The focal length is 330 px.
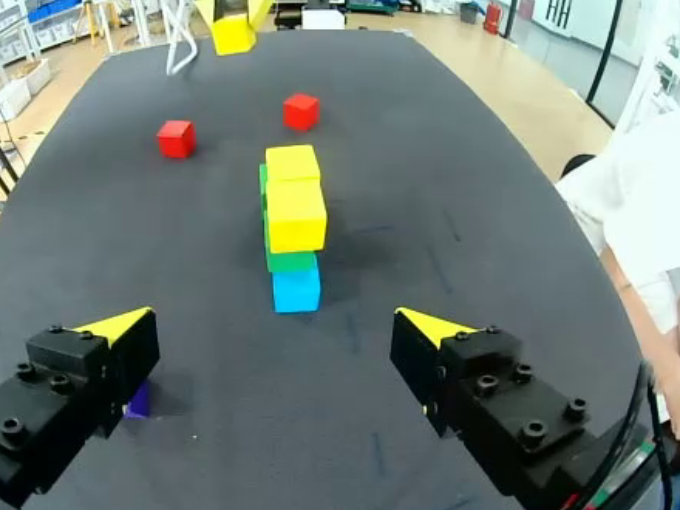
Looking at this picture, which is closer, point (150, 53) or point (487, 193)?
point (487, 193)

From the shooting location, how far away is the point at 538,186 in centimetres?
33.8

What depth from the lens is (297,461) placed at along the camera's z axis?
0.171 meters

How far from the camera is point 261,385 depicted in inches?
7.73

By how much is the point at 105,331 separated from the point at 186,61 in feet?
1.763

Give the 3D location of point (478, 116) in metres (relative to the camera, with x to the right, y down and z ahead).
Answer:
(0.206, -0.187, 0.411)

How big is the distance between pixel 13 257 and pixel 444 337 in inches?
14.54

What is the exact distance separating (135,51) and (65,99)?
224.7 cm

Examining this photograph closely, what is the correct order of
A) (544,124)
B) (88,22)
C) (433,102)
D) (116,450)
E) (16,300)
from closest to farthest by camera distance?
(116,450) → (16,300) → (433,102) → (544,124) → (88,22)

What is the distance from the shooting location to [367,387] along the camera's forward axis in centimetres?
20.4

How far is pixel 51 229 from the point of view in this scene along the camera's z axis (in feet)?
0.761

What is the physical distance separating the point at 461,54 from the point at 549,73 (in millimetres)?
1237

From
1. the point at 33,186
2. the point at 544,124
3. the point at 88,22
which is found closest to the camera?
the point at 33,186

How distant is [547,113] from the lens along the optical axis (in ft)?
6.809

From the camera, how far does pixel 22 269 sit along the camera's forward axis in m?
0.201

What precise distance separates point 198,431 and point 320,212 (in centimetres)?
15.6

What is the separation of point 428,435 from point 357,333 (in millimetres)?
90

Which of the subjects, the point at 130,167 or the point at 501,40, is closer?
the point at 130,167

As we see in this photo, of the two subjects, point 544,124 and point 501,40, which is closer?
point 544,124

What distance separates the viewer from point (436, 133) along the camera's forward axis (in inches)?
14.71

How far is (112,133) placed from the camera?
0.321 m

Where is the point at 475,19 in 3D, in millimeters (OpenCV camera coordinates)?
(2039, -3064, 3355)

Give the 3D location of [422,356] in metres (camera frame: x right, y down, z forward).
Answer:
(0.024, 0.029, 0.088)
